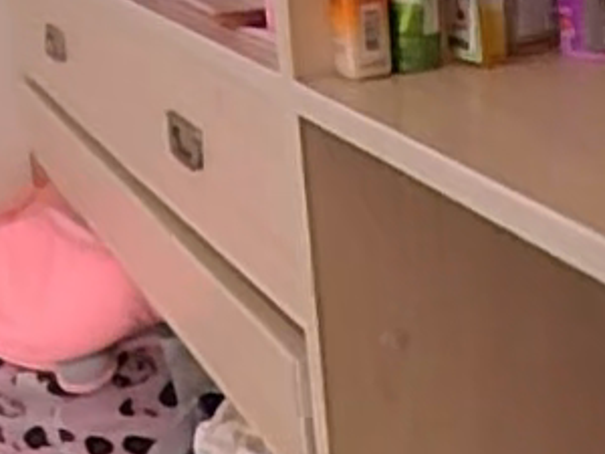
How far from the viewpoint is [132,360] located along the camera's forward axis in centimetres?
138.3

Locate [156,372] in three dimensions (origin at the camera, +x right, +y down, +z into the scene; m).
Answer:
(-0.156, 0.156, 1.402)

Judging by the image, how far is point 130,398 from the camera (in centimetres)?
140.5

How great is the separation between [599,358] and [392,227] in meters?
0.217

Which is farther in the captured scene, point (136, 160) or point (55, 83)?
point (55, 83)

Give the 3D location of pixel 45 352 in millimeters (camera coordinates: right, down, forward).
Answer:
(-272, 132, 1392)

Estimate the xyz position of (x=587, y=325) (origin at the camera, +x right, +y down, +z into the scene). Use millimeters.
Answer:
(203, 70, 881)

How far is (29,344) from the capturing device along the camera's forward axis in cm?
139.4

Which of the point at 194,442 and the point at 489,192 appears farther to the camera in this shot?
the point at 194,442

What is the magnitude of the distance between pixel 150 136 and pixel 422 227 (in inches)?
15.97

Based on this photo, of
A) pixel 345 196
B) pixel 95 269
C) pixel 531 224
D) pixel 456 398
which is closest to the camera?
pixel 531 224

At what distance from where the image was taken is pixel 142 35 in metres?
1.052

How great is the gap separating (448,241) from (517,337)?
10.7 centimetres

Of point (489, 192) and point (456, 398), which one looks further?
point (456, 398)

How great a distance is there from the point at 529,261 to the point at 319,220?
14.7 centimetres

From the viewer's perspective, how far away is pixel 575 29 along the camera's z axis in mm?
735

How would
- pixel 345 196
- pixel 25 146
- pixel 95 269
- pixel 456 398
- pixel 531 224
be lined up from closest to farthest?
1. pixel 531 224
2. pixel 345 196
3. pixel 456 398
4. pixel 95 269
5. pixel 25 146

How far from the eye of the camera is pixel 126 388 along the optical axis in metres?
1.403

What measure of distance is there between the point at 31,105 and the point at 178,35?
75.3 cm

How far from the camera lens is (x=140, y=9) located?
1022 millimetres

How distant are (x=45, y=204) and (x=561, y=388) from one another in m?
0.802

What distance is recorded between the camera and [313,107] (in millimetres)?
718

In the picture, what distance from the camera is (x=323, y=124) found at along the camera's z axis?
708 millimetres
